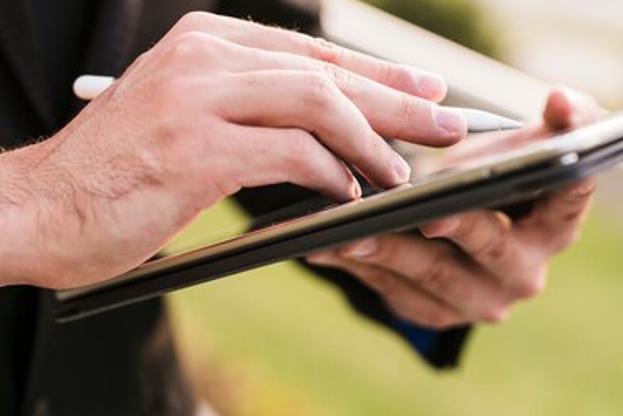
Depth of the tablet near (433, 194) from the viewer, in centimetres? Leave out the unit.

53.4

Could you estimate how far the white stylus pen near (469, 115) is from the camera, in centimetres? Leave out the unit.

60.6

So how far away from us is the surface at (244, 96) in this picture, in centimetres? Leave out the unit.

54.7

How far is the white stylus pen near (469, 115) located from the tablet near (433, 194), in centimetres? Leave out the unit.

7.6

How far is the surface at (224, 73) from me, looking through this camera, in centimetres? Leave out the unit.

55.2

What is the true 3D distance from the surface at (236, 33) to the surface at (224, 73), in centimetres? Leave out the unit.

2.8

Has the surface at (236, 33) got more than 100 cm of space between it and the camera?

no

